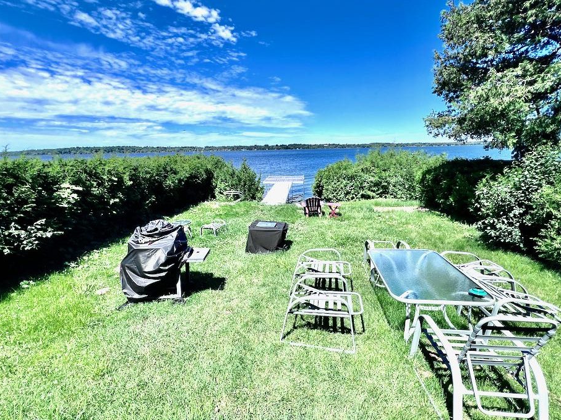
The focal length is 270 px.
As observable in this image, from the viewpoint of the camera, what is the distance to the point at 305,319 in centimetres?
428

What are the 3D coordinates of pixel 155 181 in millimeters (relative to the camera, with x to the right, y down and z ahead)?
(-5479, -1226, 11605)

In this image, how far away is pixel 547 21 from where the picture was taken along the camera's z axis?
7.78m

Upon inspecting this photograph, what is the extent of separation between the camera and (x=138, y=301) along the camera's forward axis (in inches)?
184

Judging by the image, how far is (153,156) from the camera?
1549cm

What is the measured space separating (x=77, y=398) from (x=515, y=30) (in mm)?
13487

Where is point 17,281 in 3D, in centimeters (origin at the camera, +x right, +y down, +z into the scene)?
(-543, 148, 543)

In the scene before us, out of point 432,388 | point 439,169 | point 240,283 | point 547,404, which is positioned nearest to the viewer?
point 547,404

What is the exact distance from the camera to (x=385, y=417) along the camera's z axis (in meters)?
2.60

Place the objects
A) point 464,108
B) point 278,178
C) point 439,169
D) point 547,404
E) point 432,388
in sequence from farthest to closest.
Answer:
point 278,178 → point 439,169 → point 464,108 → point 432,388 → point 547,404

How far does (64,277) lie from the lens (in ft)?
18.5

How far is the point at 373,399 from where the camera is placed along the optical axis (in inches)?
109

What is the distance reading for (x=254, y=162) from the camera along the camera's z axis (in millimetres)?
66205

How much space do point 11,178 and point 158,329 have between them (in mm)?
5047

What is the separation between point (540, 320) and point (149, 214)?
11880 millimetres

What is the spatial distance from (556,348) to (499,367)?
36.2 inches

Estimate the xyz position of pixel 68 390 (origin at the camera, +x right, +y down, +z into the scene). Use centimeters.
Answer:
(-235, 200, 294)

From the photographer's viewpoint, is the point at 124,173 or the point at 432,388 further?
the point at 124,173

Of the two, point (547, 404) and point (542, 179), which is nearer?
point (547, 404)

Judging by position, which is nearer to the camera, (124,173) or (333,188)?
(124,173)

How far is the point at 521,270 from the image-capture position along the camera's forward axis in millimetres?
5603

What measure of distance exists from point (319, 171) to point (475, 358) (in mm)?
16140

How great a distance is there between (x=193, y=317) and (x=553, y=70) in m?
10.9
